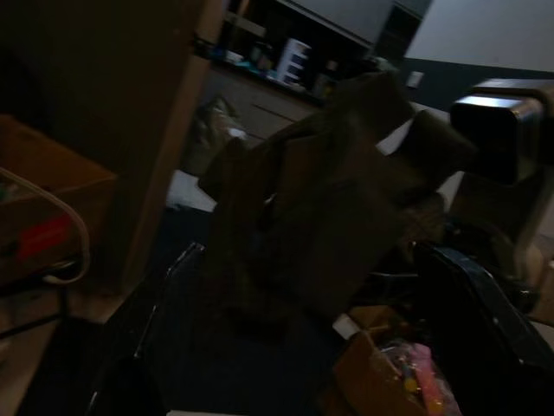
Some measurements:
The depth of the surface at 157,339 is 71 mm.
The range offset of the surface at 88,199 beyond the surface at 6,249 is 153 mm.
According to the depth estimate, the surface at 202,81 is 945 mm from the camera.
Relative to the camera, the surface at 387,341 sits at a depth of 987 mm.
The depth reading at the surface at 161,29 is 876 mm.
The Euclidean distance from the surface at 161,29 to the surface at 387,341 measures 1019 mm.
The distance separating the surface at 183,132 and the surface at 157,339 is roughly 973 mm.
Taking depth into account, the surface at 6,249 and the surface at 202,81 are 597 mm apart.
